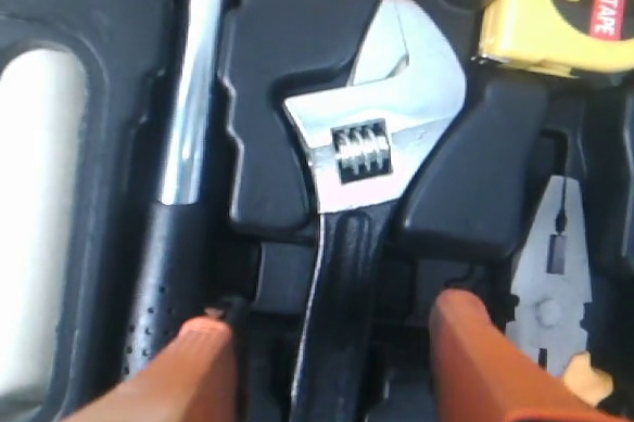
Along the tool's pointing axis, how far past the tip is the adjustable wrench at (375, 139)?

approx. 0.4 inches

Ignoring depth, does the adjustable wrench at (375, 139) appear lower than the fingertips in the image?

no

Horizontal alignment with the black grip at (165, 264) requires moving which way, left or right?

left

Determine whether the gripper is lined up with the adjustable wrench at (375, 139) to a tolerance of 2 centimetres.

no

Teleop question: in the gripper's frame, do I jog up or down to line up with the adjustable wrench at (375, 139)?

up

